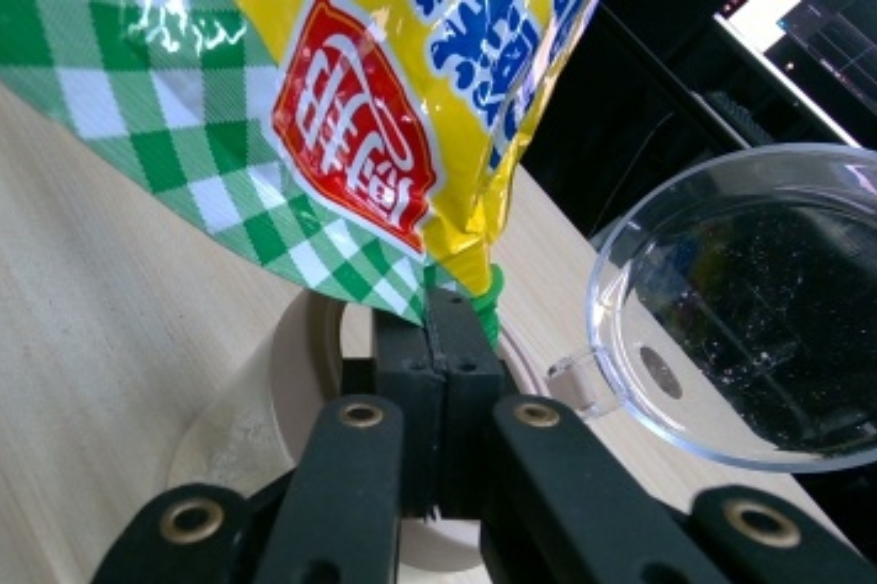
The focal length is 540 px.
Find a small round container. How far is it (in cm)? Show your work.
Pixel: (740, 294)
Opposite edges: (739, 154), (739, 464)
Apparent size = 464 - 154 = 310 px
Real size ≈ 7.8 cm
Depth = focal length * real size / apparent size = 540 * 7.8 / 310 = 13.6 cm
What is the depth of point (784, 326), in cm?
13.8
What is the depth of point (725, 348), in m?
0.144
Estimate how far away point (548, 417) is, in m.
0.074
